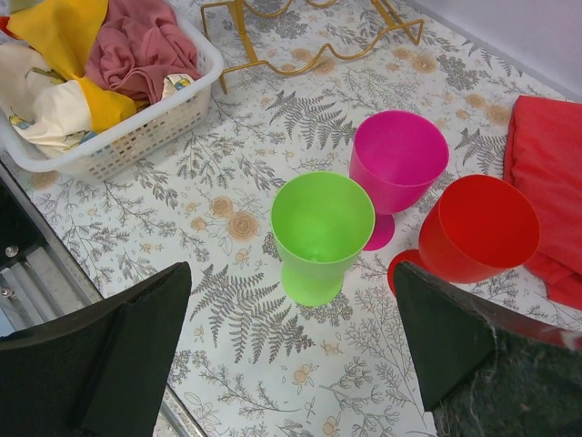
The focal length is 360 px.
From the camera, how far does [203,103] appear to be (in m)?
0.485

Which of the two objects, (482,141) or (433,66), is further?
(433,66)

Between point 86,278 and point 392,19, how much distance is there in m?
0.638

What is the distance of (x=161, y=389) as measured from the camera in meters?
0.115

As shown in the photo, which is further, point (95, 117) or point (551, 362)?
point (95, 117)

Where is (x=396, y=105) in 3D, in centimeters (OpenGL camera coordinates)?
(16.0, 18.3, -55.3)

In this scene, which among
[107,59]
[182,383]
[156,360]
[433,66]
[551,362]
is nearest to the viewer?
[551,362]

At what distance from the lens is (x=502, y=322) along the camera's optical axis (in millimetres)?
81

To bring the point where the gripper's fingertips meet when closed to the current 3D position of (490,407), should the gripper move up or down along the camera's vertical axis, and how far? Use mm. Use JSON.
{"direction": "down", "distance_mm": 21}

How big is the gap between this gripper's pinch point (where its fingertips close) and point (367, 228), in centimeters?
15.5

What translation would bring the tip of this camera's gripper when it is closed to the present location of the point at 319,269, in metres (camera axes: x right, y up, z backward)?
(0.021, -0.019, -0.133)

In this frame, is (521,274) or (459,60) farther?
(459,60)

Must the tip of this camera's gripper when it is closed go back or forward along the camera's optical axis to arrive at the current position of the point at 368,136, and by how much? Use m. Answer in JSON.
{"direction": "forward", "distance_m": 0.199}

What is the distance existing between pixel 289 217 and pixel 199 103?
24.6 centimetres

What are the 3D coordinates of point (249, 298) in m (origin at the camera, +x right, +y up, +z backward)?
(-0.053, -0.090, -0.423)

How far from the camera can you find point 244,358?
1.294ft

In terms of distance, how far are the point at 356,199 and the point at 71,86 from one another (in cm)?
32.5

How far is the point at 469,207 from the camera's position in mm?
330

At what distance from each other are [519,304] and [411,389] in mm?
170

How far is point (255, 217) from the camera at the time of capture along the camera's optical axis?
0.469 meters

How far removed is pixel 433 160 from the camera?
33.3cm

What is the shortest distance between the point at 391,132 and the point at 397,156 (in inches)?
1.34

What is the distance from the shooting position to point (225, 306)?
41.9cm

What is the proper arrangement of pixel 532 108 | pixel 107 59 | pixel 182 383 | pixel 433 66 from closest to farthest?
pixel 182 383, pixel 107 59, pixel 532 108, pixel 433 66

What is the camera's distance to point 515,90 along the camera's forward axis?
57.0cm

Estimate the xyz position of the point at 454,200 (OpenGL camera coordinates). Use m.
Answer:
(0.146, 0.020, -0.323)

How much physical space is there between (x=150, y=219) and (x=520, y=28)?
25.96 inches
